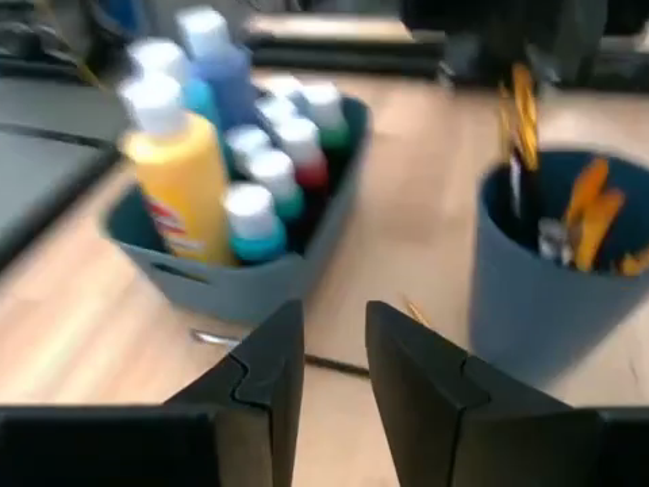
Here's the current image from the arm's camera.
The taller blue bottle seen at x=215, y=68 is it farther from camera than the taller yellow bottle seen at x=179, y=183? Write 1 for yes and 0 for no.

1

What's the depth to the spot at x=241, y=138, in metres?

Roughly 0.29 m.

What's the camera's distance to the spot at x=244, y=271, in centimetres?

Roughly 25 cm.

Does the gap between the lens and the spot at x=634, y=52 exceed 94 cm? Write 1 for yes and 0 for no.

0

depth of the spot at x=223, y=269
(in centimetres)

Roughly 25 cm.

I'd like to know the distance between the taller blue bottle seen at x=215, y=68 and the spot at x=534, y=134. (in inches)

Roughly 8 in.

